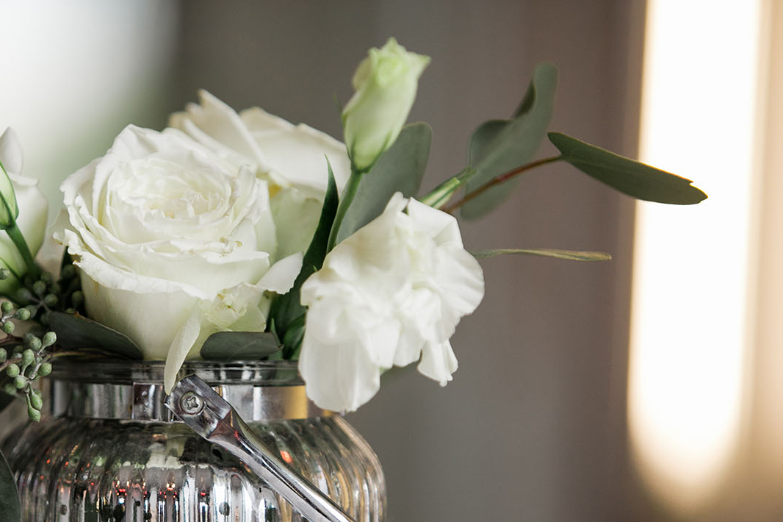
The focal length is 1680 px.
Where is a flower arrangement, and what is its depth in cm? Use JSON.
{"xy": [144, 292], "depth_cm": 41.6}
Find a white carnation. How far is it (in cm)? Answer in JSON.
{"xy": [387, 304], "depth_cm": 39.9}
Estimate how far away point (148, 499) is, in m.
0.43
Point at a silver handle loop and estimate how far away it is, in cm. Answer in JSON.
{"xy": [327, 513], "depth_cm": 42.2}
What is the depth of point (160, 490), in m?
0.43
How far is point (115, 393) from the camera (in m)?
0.44
